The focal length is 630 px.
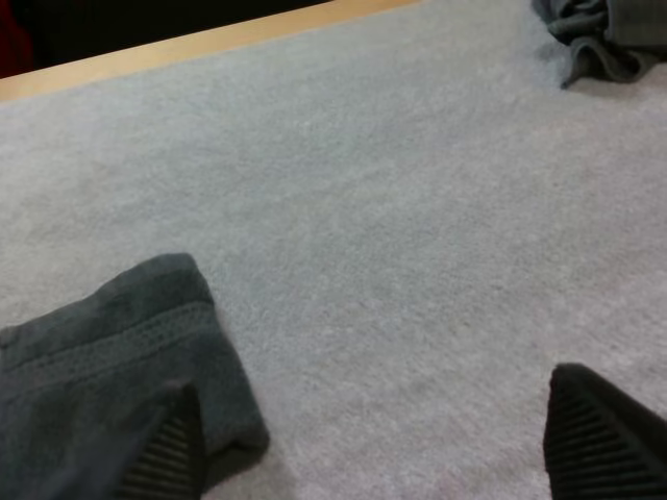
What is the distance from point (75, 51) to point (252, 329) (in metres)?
1.045

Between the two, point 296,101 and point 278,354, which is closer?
point 278,354

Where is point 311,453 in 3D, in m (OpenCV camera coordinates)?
(-0.019, 0.103, 0.340)

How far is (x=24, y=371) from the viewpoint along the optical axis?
0.372 metres

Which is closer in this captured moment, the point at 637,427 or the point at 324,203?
the point at 637,427

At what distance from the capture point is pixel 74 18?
1172 millimetres

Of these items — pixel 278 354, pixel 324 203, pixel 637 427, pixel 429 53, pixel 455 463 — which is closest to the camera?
pixel 637 427

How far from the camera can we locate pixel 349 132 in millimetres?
524

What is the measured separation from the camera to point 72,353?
0.377 m

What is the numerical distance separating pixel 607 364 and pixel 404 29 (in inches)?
15.65

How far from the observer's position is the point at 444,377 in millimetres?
364

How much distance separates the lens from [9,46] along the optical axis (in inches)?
46.59

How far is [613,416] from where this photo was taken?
8.3cm

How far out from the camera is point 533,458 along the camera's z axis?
1.075 feet

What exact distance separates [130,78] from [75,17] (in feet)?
2.282

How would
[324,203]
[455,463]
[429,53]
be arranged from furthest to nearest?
[429,53] → [324,203] → [455,463]

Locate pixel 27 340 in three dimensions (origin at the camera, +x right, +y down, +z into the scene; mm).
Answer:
(-194, 48, 389)

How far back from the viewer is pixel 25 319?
0.420 metres

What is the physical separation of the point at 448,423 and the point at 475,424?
1.4 centimetres

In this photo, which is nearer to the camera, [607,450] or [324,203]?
[607,450]

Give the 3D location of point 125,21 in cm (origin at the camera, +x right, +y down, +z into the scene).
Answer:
(-40.5, -44.0, 117.2)

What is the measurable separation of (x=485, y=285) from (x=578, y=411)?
1.052ft

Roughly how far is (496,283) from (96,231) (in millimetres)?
289
